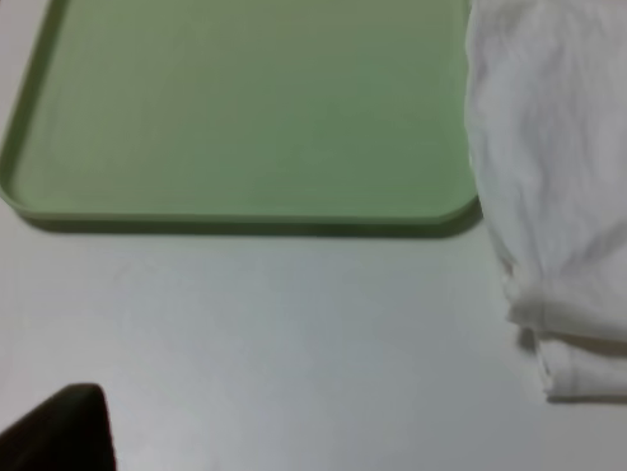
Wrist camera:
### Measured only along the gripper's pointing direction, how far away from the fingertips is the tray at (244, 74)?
33.9 centimeters.

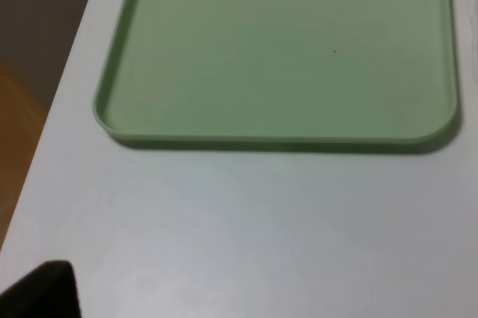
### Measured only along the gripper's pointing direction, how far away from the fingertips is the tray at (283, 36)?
34.1 centimeters.

